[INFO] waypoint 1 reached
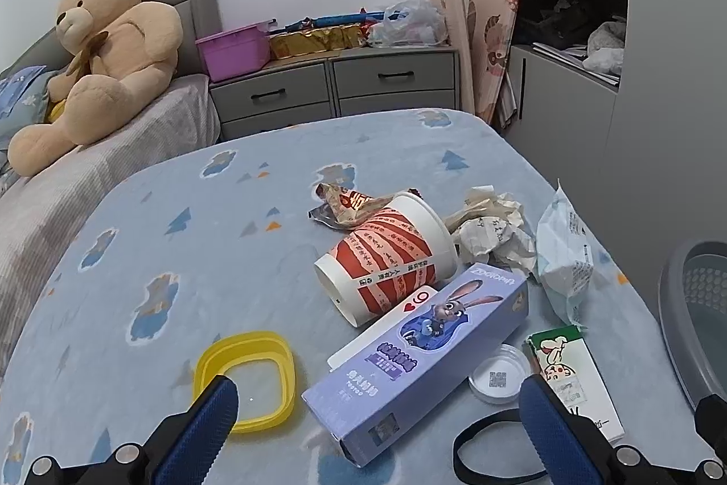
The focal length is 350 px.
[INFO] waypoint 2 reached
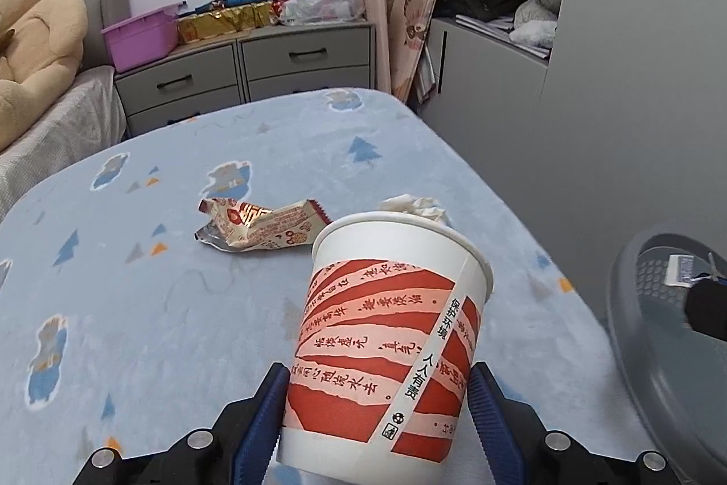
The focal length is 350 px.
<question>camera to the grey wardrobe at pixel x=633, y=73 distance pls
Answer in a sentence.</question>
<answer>The depth is 391 mm.</answer>
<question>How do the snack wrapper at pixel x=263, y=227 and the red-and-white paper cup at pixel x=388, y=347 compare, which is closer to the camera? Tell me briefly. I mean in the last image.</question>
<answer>The red-and-white paper cup, it seems.</answer>
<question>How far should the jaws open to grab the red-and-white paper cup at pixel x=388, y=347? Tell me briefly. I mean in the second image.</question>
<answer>The red-and-white paper cup at pixel x=388, y=347: about 55 mm.</answer>
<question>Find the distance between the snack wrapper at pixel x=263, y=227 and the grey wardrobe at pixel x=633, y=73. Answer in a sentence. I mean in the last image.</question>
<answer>It's about 632 mm.</answer>
